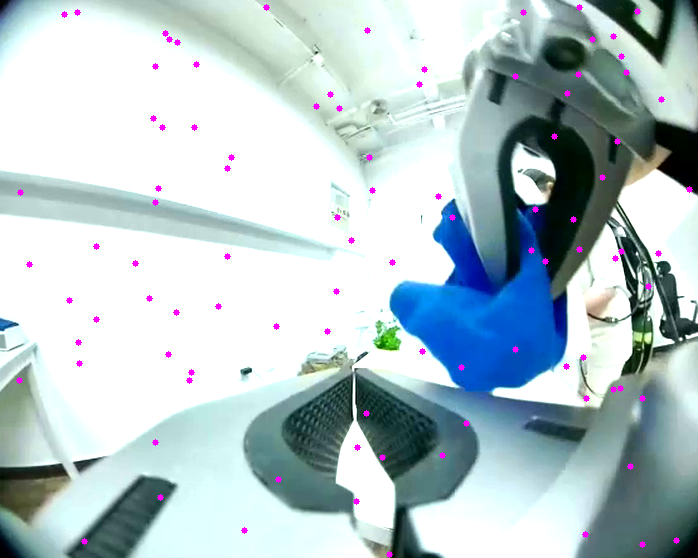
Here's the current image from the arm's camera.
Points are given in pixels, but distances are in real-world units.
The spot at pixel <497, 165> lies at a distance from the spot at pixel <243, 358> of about 160 cm.
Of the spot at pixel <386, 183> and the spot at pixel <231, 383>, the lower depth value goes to the spot at pixel <231, 383>.
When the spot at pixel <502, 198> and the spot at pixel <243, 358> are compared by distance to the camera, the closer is the spot at pixel <502, 198>.
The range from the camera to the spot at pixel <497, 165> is 9 cm.
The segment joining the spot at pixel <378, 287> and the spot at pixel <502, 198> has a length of 252 cm.
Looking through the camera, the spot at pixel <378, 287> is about 259 cm away.
